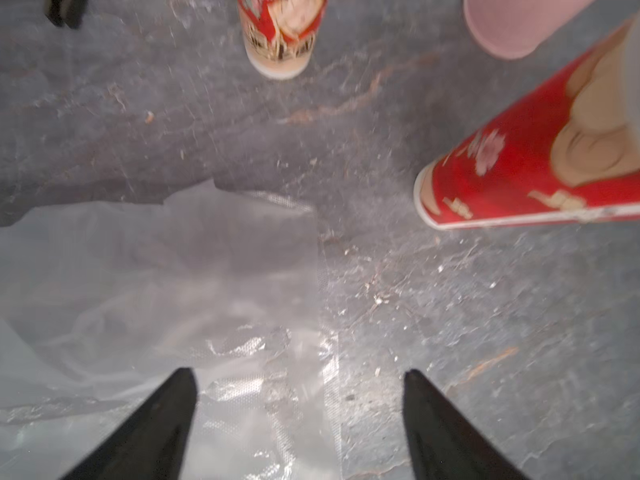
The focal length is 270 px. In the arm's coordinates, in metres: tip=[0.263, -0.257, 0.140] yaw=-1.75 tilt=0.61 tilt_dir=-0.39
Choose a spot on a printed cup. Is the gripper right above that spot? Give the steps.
Printed cup: at (279, 24)
Where the gripper would land: (271, 320)
Gap right in the image ≈ -0.001 m
Gap up in the image ≈ 0.184 m
Image right, in the arm's axes = (cos(yaw), sin(yaw)) = (cos(-1.75), sin(-1.75)) = (-0.178, -0.984)
Image up, in the arm's axes = (-sin(yaw), cos(yaw)) = (0.984, -0.178)
Move = gap right × image right + gap up × image up = -0.001 × (-0.178, -0.984) + 0.184 × (0.984, -0.178) = (0.181, -0.032) m
New position = tip + move = (0.263, -0.257) + (0.181, -0.032) = (0.444, -0.289) m
Length of the move = √(0.181² + (-0.032)²) = 0.184 m
Lined up (within 0.02 m)? 0.184 ≥ 0.02, so no
